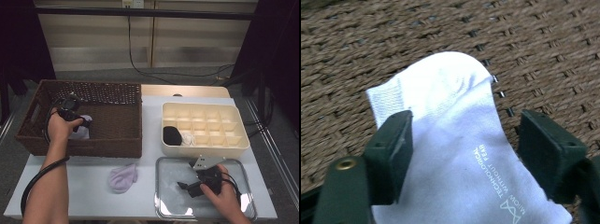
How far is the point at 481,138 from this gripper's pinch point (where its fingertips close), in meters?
0.012

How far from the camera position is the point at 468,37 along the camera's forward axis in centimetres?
13.7

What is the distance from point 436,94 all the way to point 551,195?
0.076 metres

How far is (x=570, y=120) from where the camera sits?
129mm

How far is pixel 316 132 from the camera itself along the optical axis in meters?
0.119

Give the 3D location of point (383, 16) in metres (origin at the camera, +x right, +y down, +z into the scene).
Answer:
(-0.045, -0.064, 0.134)

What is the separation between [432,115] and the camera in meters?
0.116

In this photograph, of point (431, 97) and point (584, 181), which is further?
point (431, 97)

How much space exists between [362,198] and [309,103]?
0.321 feet

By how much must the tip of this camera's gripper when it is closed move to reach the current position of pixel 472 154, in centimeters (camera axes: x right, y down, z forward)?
(0.5, 1.6, 0.0)

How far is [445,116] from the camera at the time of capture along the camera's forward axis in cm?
11.1

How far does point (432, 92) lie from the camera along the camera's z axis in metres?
0.120

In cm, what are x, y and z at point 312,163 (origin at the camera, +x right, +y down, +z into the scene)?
(-8.0, 3.0, 11.6)

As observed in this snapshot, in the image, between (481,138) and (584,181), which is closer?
(584,181)

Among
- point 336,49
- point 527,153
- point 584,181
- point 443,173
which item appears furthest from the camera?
point 336,49

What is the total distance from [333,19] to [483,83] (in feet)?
0.355

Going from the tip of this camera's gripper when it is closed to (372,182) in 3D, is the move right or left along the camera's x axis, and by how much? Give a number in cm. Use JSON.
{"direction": "left", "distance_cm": 3.5}

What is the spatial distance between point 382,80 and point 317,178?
0.069 meters

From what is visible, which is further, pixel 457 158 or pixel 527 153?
pixel 457 158

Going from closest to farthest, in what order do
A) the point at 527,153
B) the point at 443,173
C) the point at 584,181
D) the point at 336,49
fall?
1. the point at 584,181
2. the point at 527,153
3. the point at 443,173
4. the point at 336,49

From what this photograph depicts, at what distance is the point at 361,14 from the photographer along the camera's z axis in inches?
5.28

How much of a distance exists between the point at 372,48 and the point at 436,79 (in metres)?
0.049

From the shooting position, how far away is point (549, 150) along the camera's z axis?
0.074m

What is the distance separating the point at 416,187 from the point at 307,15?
131 mm

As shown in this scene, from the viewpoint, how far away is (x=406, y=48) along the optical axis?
131 mm

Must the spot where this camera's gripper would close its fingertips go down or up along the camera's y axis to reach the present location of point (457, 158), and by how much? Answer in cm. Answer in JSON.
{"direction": "down", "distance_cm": 1.9}

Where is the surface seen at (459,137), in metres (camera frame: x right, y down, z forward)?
(0.005, 0.014, 0.112)
